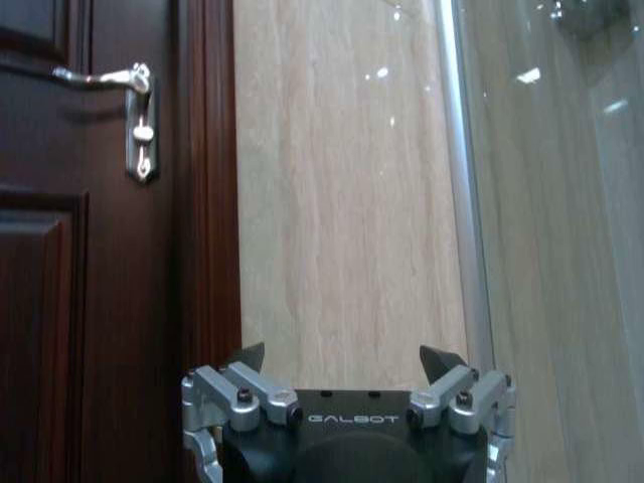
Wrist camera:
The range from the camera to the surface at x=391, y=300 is 58 centimetres.
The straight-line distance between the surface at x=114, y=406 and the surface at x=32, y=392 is 9 centimetres.
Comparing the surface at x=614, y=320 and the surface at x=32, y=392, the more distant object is the surface at x=614, y=320.
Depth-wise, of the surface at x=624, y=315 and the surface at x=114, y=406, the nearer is the surface at x=114, y=406.
